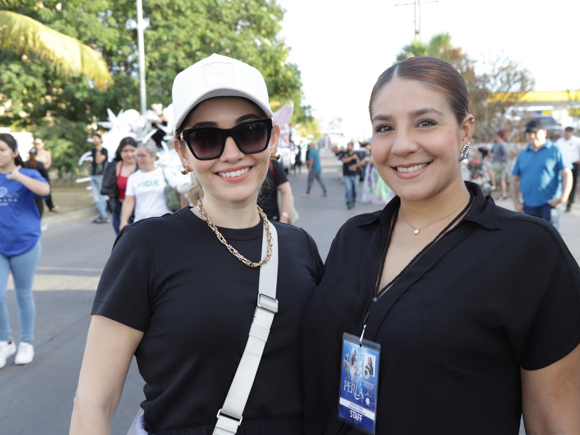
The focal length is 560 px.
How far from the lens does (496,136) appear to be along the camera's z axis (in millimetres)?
18744

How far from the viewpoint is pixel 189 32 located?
75.2ft

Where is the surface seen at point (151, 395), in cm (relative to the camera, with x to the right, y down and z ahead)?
(-45, 57, 183)

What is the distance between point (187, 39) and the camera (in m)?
22.7

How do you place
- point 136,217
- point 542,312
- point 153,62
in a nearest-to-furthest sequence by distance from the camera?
point 542,312, point 136,217, point 153,62

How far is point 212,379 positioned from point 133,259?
449mm

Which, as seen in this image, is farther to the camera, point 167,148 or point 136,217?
point 136,217

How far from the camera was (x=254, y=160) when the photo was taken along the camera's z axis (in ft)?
6.54

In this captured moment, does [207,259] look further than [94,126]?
No

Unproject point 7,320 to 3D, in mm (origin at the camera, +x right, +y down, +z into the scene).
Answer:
(-2618, 951, 5260)

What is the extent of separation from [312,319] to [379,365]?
1.01 ft

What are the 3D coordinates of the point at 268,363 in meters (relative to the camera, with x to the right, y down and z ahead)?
(-0.07, 0.48, 1.85)

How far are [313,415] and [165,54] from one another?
22.7m

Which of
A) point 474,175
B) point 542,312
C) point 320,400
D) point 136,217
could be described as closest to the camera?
point 542,312

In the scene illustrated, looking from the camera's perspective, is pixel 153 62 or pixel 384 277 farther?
pixel 153 62

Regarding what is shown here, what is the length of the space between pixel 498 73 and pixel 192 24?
12017mm

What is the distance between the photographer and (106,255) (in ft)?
33.3

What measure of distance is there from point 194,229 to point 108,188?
591 cm

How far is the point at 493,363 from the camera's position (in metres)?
1.62

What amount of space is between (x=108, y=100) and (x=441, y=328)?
23426 millimetres

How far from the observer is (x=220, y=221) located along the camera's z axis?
6.52 feet

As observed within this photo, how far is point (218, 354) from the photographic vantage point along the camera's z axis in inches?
70.3

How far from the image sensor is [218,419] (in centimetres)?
174
